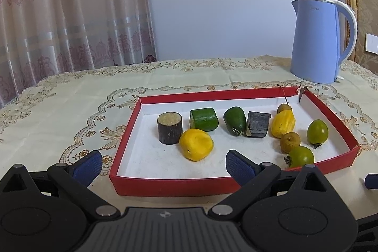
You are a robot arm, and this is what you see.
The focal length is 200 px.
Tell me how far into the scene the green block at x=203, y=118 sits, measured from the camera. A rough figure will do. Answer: It's 277 mm away.
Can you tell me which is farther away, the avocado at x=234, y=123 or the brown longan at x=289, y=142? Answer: the avocado
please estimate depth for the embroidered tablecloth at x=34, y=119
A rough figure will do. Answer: Depth: 392 mm.
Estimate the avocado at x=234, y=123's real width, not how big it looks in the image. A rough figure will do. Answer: 31 mm, roughly.
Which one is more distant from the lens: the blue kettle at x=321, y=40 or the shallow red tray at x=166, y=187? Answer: The more distant is the blue kettle.
